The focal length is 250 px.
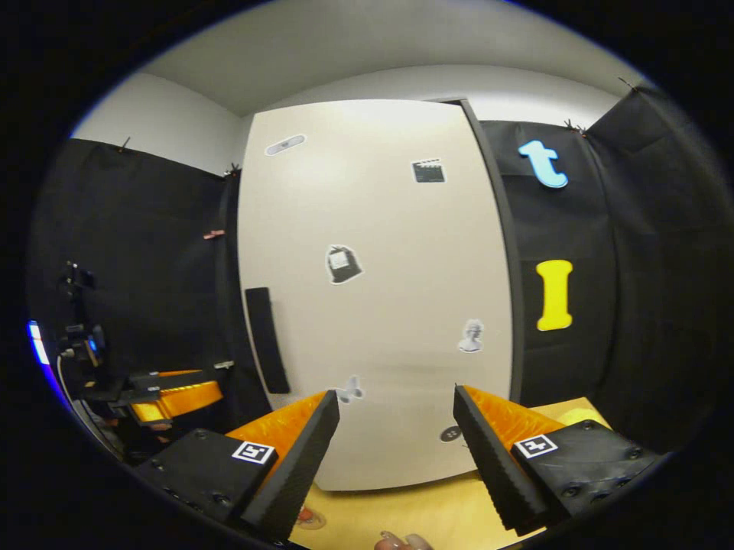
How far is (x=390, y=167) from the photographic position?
30.3 cm

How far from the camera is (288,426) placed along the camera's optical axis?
94 mm

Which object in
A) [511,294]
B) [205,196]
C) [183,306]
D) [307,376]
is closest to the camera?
[511,294]

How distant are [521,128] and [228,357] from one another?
1.800 m

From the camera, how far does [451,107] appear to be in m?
0.283

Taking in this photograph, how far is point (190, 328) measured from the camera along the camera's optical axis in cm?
84.3

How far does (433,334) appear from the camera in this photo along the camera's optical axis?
0.284 metres

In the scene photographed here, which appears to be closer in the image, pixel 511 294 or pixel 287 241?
pixel 511 294

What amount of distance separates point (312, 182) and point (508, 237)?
27.4 centimetres

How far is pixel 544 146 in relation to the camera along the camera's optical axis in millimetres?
709

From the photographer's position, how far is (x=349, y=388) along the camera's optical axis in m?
0.301

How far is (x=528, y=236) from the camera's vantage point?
2.338ft

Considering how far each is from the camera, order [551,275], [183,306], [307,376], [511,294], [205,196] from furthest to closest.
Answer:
[205,196], [183,306], [551,275], [307,376], [511,294]

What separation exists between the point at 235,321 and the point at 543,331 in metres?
1.249

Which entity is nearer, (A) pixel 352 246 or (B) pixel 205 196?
(A) pixel 352 246

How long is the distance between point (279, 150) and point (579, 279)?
98.1 centimetres

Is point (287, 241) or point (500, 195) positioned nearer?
point (500, 195)

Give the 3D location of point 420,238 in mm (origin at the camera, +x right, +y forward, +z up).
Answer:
(65, 292, 51)

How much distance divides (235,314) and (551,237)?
1339 mm

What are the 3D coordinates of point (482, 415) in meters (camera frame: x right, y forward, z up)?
(0.057, 0.094, -0.080)

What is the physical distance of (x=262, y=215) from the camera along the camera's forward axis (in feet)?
1.067

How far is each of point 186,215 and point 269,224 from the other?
103.8 cm

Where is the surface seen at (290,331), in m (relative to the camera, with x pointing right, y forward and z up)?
(-0.105, 0.314, -0.087)
